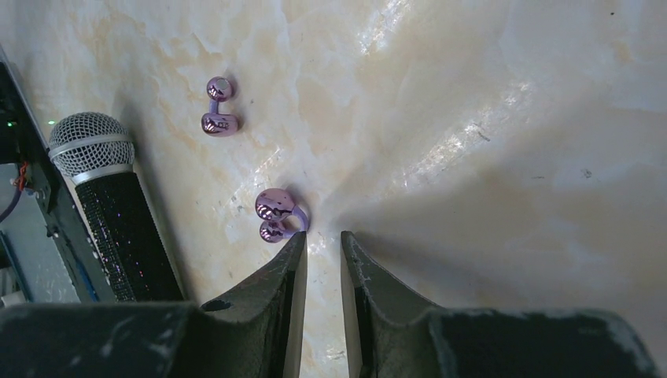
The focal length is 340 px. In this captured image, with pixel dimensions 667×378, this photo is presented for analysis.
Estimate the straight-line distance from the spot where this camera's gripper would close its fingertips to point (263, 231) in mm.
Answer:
38

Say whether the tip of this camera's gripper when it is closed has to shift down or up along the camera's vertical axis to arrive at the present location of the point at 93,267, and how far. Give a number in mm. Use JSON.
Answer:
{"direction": "down", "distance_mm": 68}

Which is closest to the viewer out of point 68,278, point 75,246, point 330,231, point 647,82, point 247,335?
point 247,335

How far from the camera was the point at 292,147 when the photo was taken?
0.525ft

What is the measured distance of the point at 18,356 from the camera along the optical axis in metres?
0.031

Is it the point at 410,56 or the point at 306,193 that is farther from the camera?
the point at 306,193

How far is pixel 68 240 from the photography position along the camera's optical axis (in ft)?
1.377

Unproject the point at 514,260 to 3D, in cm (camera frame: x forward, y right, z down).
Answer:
(11.1, 5.9, 2.3)

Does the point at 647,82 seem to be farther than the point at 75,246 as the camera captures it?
No

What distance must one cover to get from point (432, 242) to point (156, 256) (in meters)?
0.202

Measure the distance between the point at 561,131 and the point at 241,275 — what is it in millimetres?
181

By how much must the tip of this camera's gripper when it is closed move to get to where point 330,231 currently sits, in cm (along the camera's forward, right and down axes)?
(0.8, 0.3, -0.2)

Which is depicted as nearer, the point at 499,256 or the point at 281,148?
the point at 499,256

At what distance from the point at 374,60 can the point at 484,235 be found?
74mm

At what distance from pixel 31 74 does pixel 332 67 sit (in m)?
0.430

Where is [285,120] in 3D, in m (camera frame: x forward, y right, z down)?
(0.159, -0.022, -0.033)

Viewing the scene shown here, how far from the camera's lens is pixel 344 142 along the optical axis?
14.2 cm

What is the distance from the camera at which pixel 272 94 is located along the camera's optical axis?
6.33 inches

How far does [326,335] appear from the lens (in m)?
0.176

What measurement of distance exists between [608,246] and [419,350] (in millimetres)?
92

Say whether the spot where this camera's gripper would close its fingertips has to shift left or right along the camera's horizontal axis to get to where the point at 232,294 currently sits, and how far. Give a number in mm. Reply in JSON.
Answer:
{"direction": "left", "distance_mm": 20}

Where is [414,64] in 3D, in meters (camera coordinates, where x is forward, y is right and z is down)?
(0.117, 0.028, -0.043)

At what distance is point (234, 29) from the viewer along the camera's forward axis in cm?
16.7

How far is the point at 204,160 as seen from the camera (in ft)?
0.681

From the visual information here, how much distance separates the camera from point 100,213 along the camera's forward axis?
230 mm

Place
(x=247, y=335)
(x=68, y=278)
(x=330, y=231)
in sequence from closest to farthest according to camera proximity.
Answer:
(x=247, y=335) → (x=330, y=231) → (x=68, y=278)

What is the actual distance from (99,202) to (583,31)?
10.63 inches
